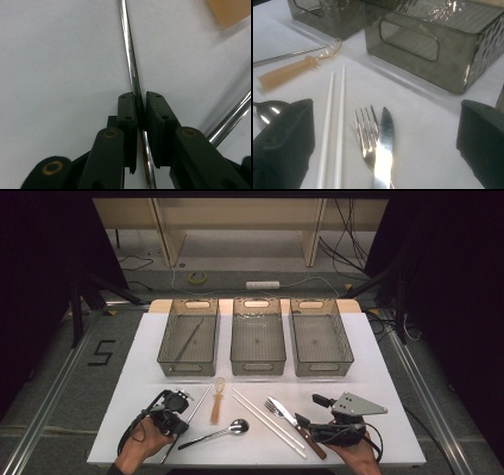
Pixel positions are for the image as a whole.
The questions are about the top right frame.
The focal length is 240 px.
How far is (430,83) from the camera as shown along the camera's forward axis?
0.940 ft

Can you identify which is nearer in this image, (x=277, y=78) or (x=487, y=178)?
(x=487, y=178)

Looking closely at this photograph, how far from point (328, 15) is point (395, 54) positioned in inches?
5.03

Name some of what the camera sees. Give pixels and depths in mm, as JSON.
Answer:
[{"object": "fork", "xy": [371, 142], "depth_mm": 224}]

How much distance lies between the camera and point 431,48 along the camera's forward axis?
0.855 ft

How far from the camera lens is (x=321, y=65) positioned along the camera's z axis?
0.325 meters

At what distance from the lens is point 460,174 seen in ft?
0.654

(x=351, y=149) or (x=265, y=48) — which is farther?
(x=265, y=48)

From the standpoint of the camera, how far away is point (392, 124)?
23.0 centimetres

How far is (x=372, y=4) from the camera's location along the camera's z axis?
0.279 meters

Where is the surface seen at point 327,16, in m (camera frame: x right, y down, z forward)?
(-0.078, -0.118, 0.355)

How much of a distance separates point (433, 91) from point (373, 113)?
0.261ft

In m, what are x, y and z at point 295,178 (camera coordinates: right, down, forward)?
(-0.028, 0.028, 0.076)

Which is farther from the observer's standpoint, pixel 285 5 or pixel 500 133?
pixel 285 5

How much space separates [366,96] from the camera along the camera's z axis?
27.4 cm

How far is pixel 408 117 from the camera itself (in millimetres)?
249

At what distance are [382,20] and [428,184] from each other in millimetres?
187

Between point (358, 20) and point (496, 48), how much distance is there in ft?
0.659
